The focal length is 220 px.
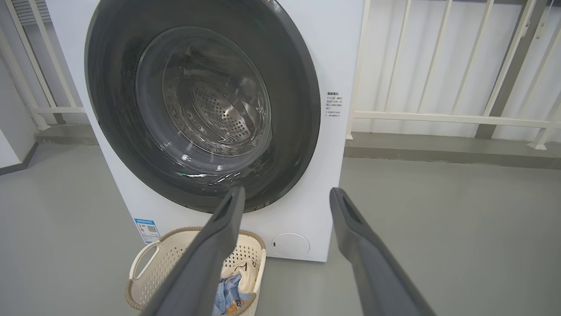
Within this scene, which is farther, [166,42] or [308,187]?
[308,187]

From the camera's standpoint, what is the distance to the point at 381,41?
103.5 centimetres

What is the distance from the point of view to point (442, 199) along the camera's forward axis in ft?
2.839

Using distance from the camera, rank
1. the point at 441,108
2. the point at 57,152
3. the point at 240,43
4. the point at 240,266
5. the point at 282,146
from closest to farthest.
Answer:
1. the point at 240,43
2. the point at 282,146
3. the point at 240,266
4. the point at 441,108
5. the point at 57,152

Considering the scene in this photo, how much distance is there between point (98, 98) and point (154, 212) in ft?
1.017

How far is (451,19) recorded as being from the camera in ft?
3.094

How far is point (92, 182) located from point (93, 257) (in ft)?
1.701

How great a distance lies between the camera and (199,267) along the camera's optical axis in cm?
6.4

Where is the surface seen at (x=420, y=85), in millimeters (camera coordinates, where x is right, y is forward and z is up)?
(721, 1092, 367)

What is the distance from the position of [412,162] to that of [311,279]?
907 mm

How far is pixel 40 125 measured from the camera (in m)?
1.384

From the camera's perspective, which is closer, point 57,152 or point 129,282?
point 129,282

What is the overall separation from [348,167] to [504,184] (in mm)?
695

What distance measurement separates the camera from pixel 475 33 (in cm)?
95.3

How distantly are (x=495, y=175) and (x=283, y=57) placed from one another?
126.3 cm

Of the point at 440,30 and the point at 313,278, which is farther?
the point at 440,30

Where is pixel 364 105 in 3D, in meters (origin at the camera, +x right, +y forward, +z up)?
(0.473, 1.190, 0.283)

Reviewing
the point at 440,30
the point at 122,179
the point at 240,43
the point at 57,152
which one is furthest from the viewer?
the point at 57,152

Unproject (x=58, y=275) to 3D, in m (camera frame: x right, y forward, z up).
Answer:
(-0.616, 0.574, -0.331)

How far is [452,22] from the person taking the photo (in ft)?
3.109

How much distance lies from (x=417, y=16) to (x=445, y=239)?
3.146ft

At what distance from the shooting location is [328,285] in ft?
1.816

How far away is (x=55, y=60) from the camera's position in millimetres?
1200
